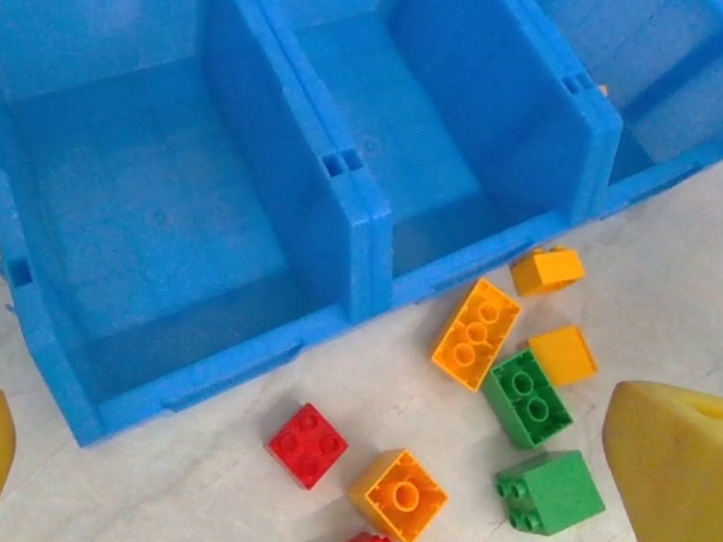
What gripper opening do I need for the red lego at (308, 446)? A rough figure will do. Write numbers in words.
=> three centimetres
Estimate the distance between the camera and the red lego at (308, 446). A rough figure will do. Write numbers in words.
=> thirty-one centimetres
